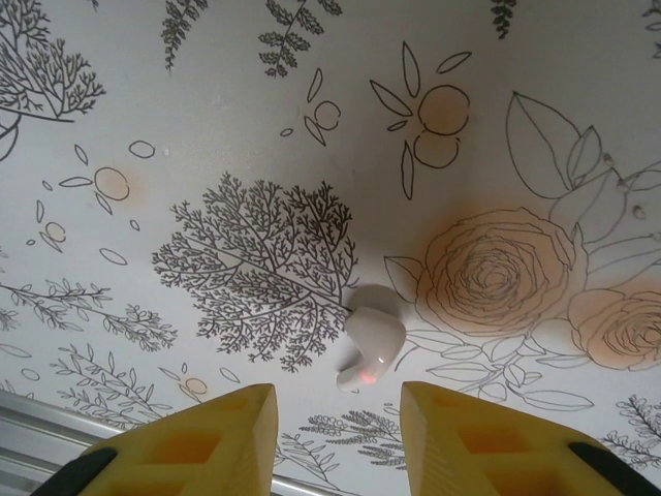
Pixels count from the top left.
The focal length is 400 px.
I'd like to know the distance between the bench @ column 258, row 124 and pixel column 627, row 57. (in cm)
7.4 cm
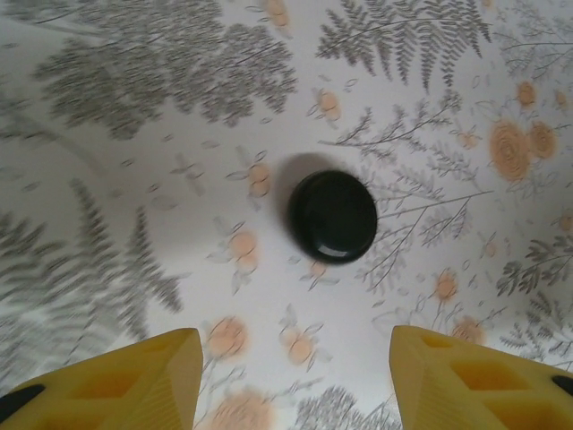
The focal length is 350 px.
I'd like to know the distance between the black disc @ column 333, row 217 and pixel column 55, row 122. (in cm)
13.0 cm
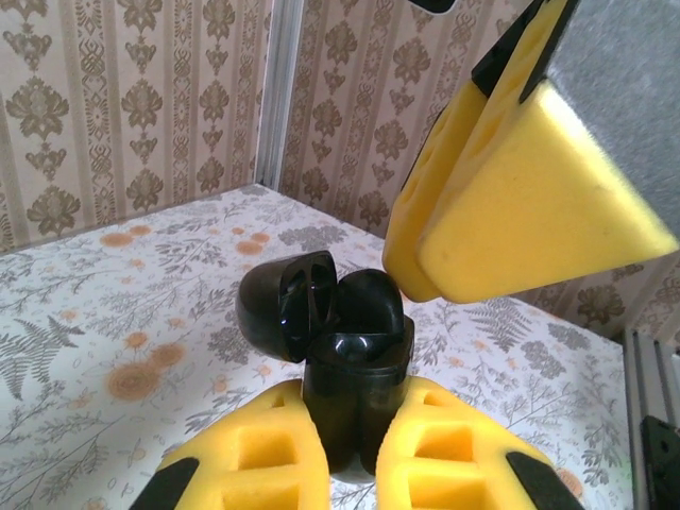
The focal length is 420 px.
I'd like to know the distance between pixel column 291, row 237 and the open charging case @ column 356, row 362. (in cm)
61.0 cm
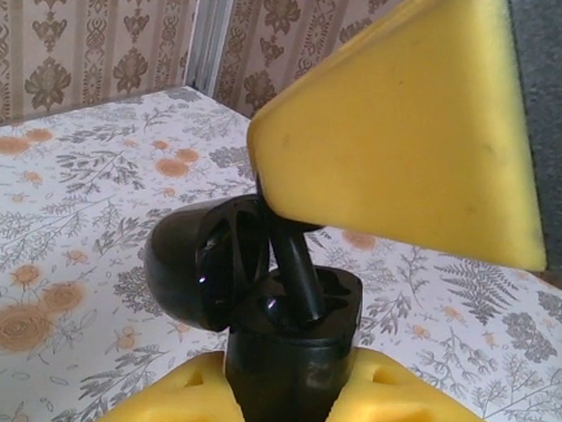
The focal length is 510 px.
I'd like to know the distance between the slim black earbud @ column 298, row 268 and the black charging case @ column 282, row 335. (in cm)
1.3 cm
